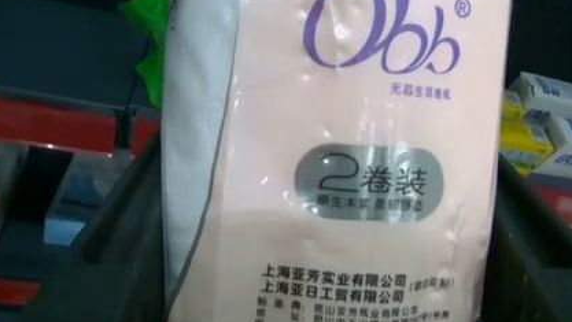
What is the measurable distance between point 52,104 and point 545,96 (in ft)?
1.49

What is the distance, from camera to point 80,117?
36.1cm

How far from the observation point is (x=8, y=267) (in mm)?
673

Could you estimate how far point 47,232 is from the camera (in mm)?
700

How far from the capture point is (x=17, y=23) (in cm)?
41.5

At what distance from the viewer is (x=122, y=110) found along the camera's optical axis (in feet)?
1.23

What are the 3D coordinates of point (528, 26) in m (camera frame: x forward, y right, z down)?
(0.641, 0.345, -0.192)

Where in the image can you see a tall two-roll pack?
(340, 134)

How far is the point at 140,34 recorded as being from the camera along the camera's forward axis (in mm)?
447

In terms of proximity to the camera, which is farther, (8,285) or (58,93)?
(8,285)

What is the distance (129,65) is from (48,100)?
8.3cm

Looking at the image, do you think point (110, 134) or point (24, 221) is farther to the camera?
point (24, 221)

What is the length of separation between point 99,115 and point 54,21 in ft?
0.46

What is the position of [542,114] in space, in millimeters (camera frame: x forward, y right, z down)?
(446, 252, -46)

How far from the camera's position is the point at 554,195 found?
44.6cm

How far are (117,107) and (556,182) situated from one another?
0.42 metres

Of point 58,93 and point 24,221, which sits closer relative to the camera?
point 58,93

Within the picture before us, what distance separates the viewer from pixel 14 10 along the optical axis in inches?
16.84
